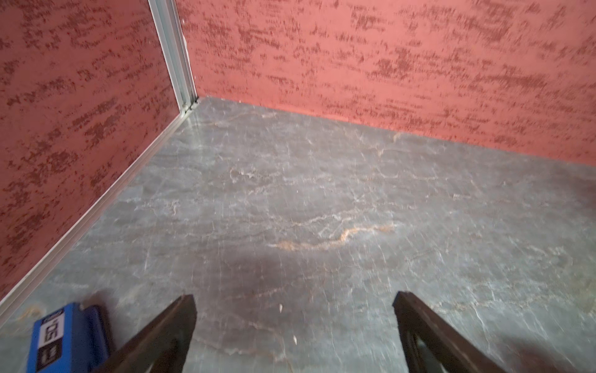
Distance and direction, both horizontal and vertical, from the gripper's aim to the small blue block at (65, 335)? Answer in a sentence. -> The alignment correction needed for the small blue block at (65, 335) in the gripper's frame is 16.6 cm to the left and 7.0 cm down.
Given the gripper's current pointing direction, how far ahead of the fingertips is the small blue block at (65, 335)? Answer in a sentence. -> Measured along the approach axis, the fingertips are short of the small blue block at (65, 335) by 2.6 cm.
